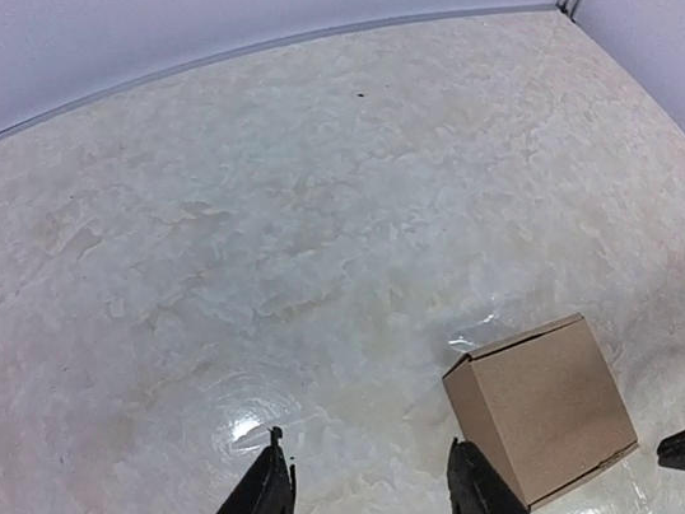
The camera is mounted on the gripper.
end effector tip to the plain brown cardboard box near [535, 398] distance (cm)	21.1
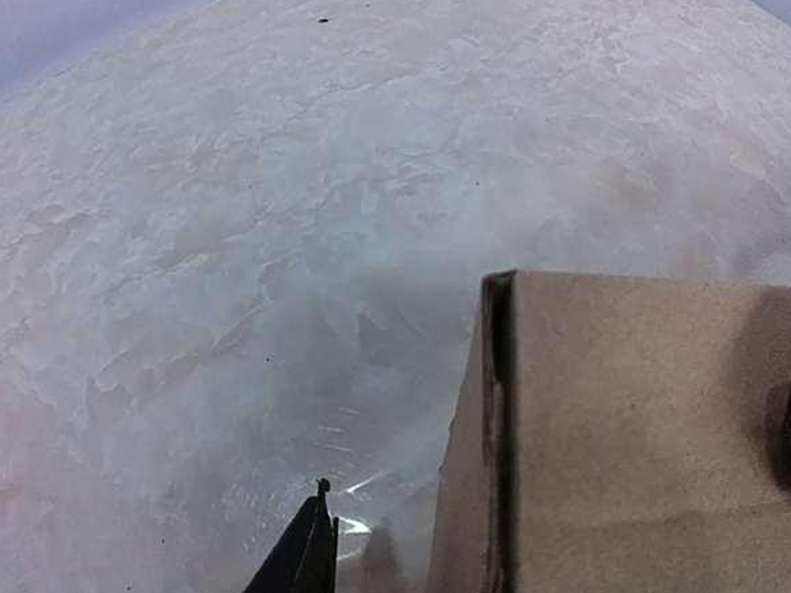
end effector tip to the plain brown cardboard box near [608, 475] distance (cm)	6.3
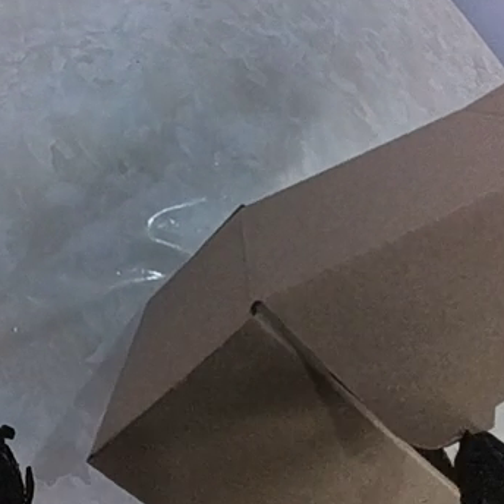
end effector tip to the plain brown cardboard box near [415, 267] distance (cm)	5.7
